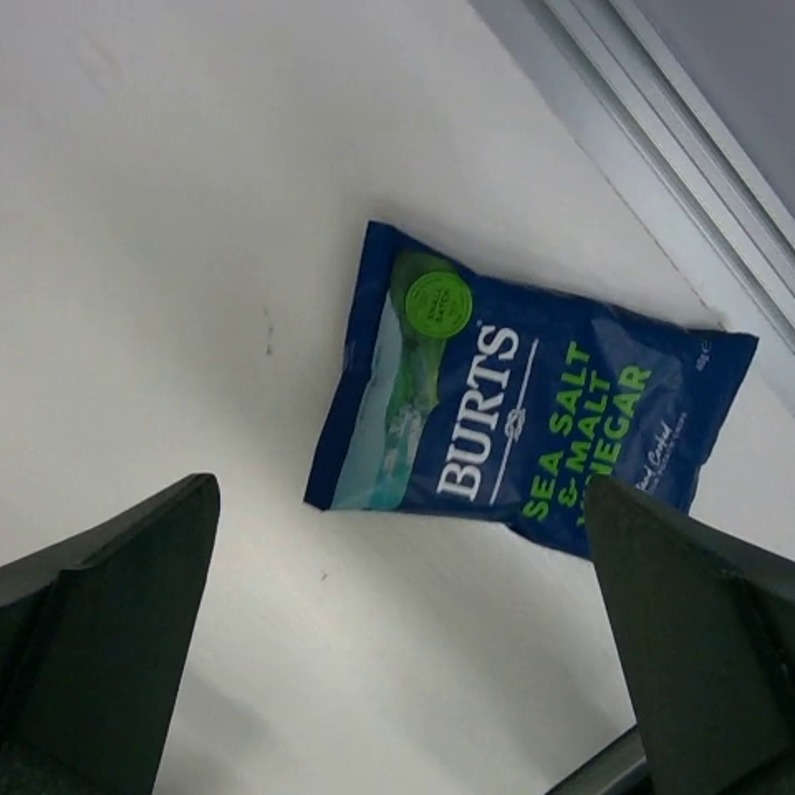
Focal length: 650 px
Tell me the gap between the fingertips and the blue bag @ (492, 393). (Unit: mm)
152 mm
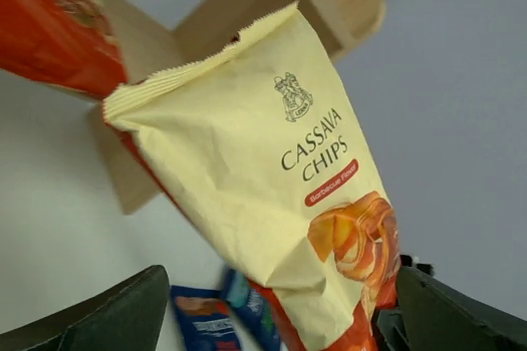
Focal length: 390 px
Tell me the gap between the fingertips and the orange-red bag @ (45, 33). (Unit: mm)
279 mm
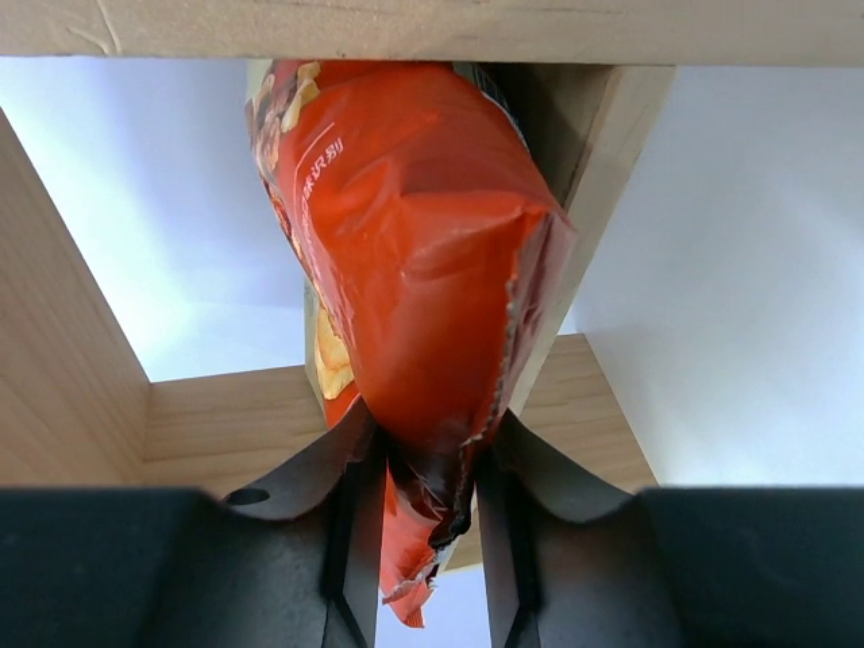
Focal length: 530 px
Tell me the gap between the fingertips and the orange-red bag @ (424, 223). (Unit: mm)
85 mm
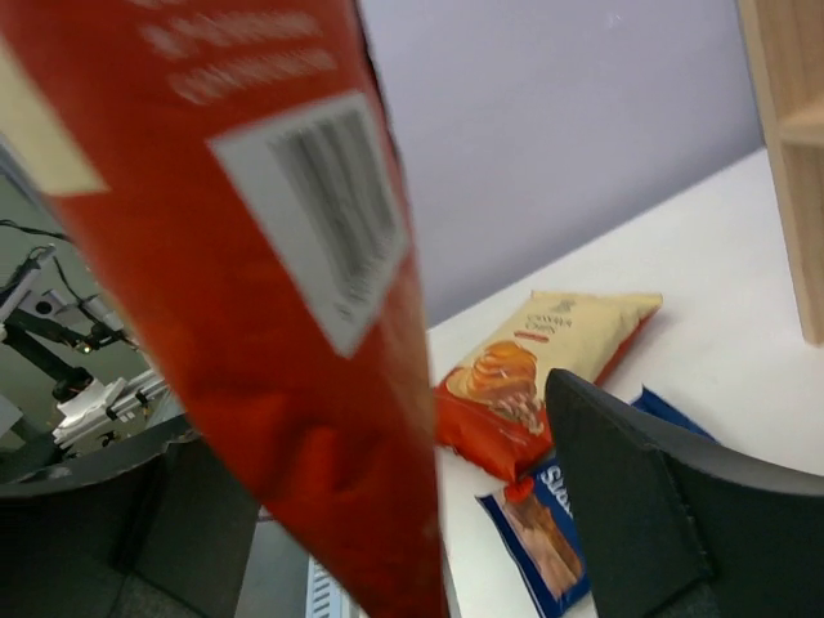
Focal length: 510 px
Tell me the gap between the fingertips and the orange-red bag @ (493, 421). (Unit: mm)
386 mm
